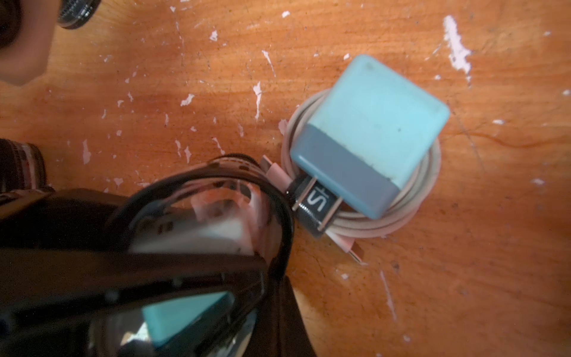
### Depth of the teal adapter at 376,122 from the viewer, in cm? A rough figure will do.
7 centimeters.

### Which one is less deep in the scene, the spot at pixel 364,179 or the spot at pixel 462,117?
The spot at pixel 364,179.

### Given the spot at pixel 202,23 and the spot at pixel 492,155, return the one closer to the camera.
The spot at pixel 492,155.

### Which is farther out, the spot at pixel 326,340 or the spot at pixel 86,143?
The spot at pixel 86,143.

